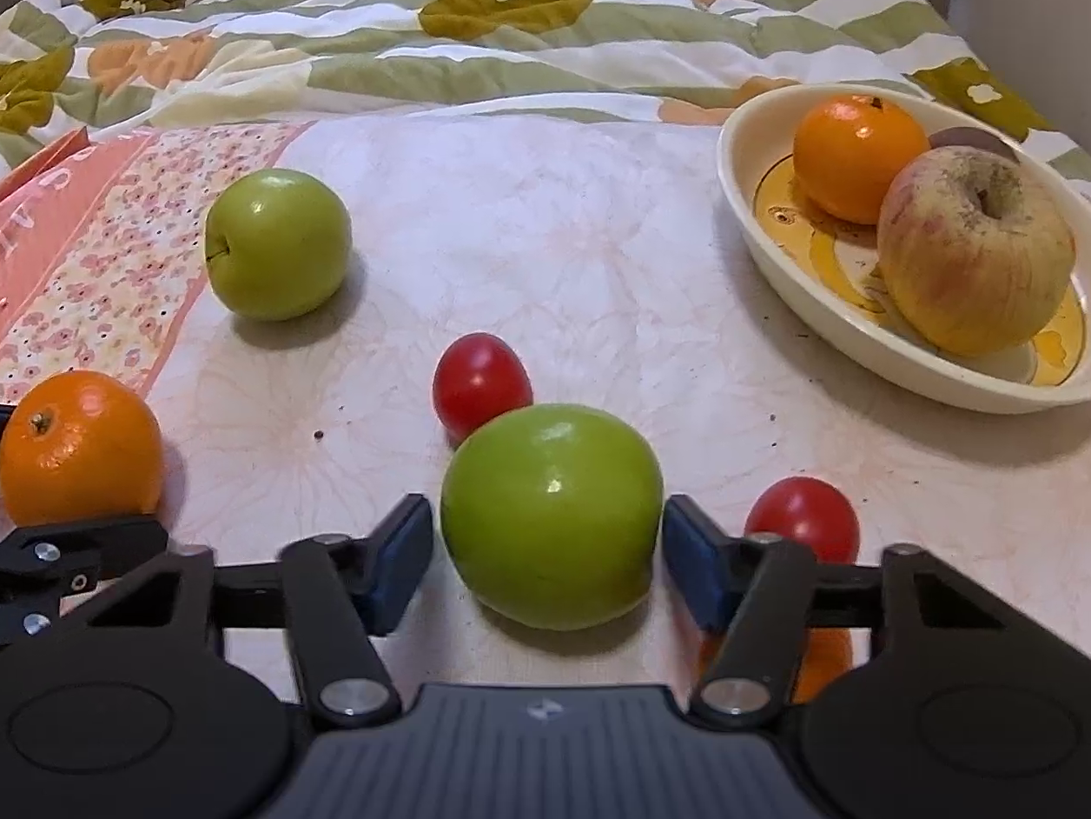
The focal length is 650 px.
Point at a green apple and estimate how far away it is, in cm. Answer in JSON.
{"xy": [554, 493], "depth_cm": 11.7}
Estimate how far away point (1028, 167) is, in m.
0.248
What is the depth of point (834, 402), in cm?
19.8
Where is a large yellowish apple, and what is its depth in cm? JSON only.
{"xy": [974, 242], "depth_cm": 16.2}
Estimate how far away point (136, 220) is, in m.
0.281
